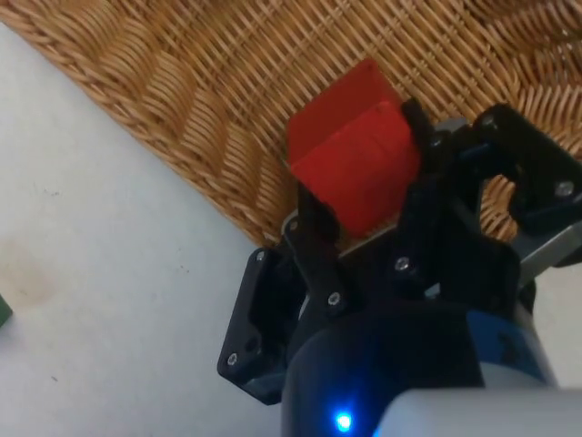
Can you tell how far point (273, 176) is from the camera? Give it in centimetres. around 30.0 centimetres
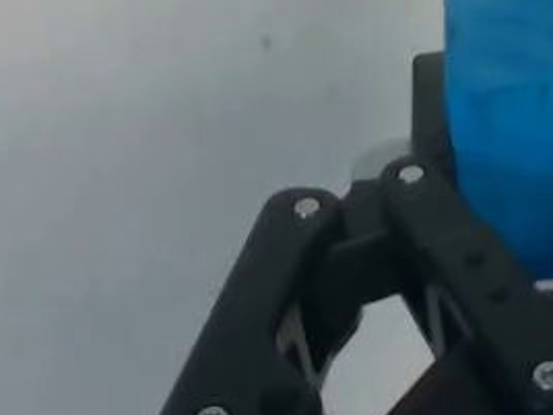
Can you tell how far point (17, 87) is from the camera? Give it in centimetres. around 39.6 centimetres
